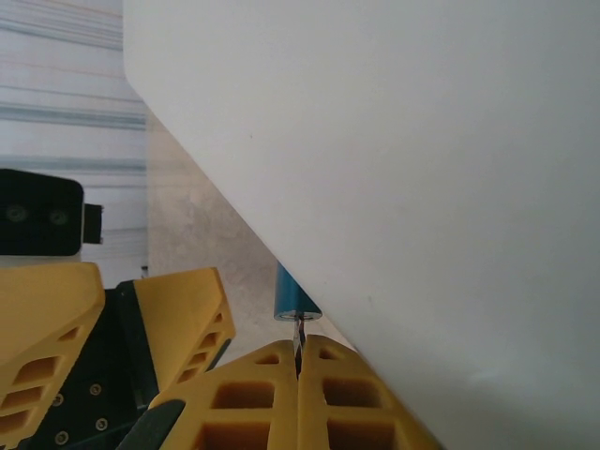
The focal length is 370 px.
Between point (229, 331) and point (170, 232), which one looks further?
point (170, 232)

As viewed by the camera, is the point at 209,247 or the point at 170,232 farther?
the point at 170,232

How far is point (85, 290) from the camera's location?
0.358 ft

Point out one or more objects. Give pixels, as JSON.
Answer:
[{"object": "key", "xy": [298, 330]}]

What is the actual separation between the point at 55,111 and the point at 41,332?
1.822 feet

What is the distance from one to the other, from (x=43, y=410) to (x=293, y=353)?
9.5 centimetres

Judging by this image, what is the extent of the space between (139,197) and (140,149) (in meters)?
0.080

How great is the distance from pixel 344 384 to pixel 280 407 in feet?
0.052

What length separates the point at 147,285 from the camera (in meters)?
0.178

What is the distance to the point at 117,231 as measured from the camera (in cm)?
61.8

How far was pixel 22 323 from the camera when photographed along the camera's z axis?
0.336 ft

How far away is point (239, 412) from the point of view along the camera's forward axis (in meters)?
0.061

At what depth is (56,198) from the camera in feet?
0.616

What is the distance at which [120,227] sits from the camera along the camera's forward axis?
24.37 inches

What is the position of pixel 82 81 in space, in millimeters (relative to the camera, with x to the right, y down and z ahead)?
(-321, -211, 546)

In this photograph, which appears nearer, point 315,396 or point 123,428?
point 315,396

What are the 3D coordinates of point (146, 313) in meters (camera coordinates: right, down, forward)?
(-0.073, 0.044, 0.177)

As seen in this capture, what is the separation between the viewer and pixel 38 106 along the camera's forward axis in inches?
20.71
